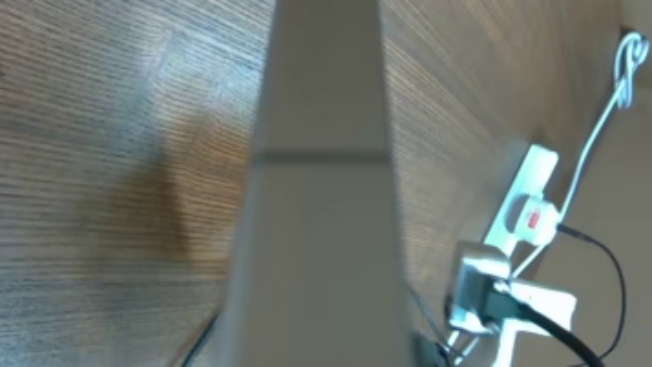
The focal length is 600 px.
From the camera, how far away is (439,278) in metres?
0.592

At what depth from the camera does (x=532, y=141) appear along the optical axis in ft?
2.166

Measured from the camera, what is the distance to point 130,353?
0.273 m

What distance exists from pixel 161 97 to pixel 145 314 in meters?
0.103

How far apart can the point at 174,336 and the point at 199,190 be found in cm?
8.0

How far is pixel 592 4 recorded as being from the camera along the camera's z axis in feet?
2.051

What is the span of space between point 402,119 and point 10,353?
25.6 cm

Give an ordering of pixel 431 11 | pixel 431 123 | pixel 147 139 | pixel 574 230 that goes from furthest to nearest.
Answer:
pixel 574 230 > pixel 431 123 > pixel 431 11 > pixel 147 139

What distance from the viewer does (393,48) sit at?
1.112 feet

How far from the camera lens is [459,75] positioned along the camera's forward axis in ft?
1.403

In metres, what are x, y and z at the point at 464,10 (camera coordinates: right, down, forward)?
(0.093, -0.117, 0.391)

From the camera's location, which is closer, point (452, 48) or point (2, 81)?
point (2, 81)

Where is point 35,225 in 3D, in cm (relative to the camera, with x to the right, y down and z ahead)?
(-9.9, 1.4, 20.4)

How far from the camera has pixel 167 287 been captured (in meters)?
0.273

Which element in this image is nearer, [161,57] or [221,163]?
[161,57]

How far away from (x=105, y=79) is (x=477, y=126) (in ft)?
1.199

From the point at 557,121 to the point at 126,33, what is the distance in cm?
62.0

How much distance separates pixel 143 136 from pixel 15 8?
68mm

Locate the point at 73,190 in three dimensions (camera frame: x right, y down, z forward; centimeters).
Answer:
(-8.9, 0.2, 21.0)

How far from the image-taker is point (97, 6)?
0.186m

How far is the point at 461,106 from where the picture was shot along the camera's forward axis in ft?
1.495

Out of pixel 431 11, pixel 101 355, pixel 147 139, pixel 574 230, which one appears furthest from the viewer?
pixel 574 230

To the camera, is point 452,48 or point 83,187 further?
point 452,48
